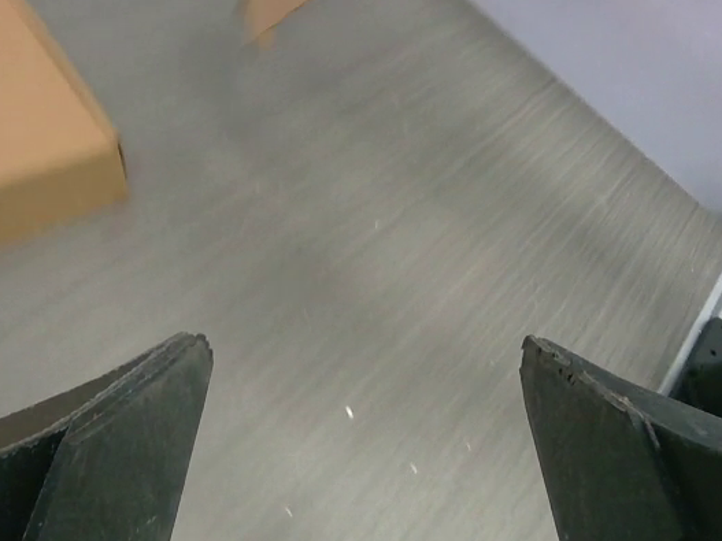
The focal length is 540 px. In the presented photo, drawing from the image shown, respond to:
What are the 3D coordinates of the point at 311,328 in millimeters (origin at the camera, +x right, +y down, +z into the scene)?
(-38, 45, 416)

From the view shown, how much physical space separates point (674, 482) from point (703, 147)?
732mm

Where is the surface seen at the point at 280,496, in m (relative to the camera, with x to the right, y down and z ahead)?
(-0.053, 0.148, 0.350)

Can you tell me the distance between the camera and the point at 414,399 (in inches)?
16.23

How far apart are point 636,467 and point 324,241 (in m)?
0.385

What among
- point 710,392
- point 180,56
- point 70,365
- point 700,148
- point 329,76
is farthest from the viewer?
point 700,148

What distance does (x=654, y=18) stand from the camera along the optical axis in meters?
0.628

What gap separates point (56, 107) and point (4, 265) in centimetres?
11.3

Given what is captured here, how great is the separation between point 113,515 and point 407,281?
1.245 ft

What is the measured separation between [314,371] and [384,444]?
0.073 meters

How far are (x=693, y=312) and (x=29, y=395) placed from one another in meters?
0.603

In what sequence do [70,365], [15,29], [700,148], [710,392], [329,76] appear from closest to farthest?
1. [70,365]
2. [15,29]
3. [710,392]
4. [329,76]
5. [700,148]

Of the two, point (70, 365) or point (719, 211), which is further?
point (719, 211)

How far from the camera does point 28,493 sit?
72 mm

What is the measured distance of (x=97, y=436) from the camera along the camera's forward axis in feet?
0.294

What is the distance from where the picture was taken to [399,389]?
16.24 inches

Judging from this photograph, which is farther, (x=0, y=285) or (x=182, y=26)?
(x=182, y=26)

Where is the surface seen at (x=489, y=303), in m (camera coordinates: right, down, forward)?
(0.116, 0.030, 0.479)

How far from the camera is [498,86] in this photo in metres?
0.640

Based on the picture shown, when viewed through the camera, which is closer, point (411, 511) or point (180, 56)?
point (411, 511)

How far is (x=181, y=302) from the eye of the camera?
0.395m

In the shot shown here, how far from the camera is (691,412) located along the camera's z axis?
90 millimetres

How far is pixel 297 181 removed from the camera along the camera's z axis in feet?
1.577
